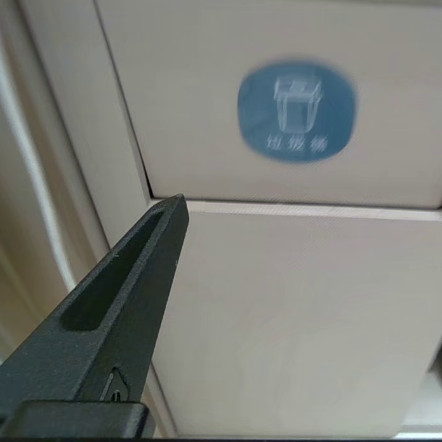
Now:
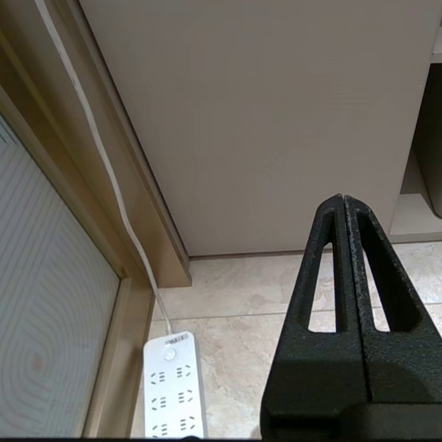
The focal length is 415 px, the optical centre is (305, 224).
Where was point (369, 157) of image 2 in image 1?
[387, 366]
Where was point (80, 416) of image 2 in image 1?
out of view
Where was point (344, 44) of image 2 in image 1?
[373, 279]
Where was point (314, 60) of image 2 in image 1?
[339, 290]
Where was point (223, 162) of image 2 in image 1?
[230, 365]
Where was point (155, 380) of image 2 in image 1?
out of view
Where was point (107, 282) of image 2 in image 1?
out of view
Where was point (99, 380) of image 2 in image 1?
out of view
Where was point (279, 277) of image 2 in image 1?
out of view
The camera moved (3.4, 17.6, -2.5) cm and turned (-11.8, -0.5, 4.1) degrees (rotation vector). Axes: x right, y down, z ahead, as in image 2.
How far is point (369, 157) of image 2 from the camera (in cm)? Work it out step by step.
Match in image 1: (387, 366)
Lens distortion: small
Corrected for the turn = (387, 366) rotated by (11.8, 0.5, -4.1) degrees = (394, 270)
Shift in y = 270 − 157 = 113 px
Pixels from centre = 270 − 224 = 46 px
Depth = (focal length × move down − pixels from centre × move ahead) / shift = (415 × 17.6 − 46 × (-2.5)) / 113 = (7304 − (-115)) / 113 = 7419 / 113 = 65.7 cm
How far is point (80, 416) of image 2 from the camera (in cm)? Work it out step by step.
Match in image 1: out of view, so can't triangulate
Depth ≈ 56.0 cm
